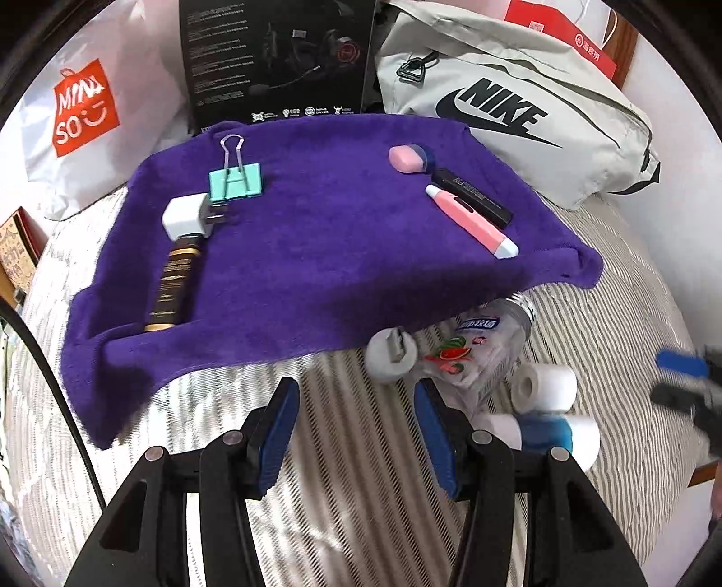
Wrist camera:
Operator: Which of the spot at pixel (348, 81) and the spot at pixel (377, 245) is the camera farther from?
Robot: The spot at pixel (348, 81)
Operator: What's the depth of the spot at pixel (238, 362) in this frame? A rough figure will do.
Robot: 13 cm
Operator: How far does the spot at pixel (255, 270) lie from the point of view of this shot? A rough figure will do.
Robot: 16 cm
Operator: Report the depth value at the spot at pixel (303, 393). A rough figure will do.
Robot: 13 cm
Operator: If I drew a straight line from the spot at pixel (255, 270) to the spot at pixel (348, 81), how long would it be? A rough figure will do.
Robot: 27 cm
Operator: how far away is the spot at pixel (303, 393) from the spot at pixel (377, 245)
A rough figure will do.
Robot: 10 cm
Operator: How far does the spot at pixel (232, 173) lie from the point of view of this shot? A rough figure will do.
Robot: 18 cm
